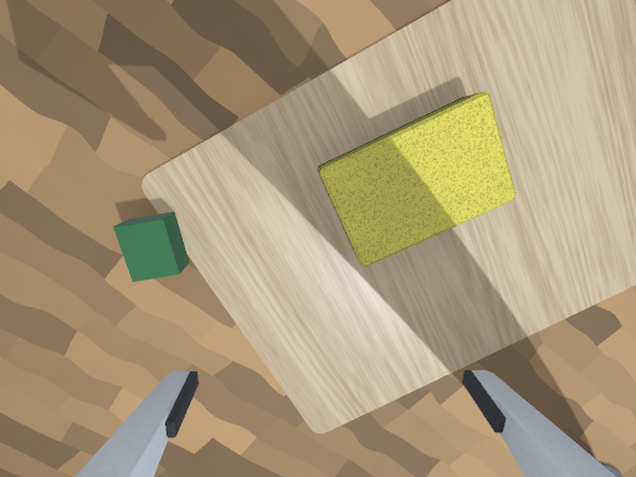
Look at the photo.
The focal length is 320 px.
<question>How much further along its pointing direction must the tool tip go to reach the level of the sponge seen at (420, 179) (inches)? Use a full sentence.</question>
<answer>Looking down the gripper's axis, the fingertips are behind the sponge seen at (420, 179) by 4.7 in.</answer>
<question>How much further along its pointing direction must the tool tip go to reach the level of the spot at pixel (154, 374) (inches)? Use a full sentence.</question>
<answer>Looking down the gripper's axis, the fingertips are behind the spot at pixel (154, 374) by 5.6 in.</answer>
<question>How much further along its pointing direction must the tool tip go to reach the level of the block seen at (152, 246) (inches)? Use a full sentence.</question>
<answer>Looking down the gripper's axis, the fingertips are behind the block seen at (152, 246) by 4.7 in.</answer>
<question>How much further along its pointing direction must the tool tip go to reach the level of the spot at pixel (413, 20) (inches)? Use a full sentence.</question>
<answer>Looking down the gripper's axis, the fingertips are behind the spot at pixel (413, 20) by 5.9 in.</answer>
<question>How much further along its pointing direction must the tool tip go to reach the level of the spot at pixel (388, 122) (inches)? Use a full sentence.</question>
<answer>Looking down the gripper's axis, the fingertips are behind the spot at pixel (388, 122) by 5.8 in.</answer>
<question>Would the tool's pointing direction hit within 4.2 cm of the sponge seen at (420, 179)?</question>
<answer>Nope.</answer>
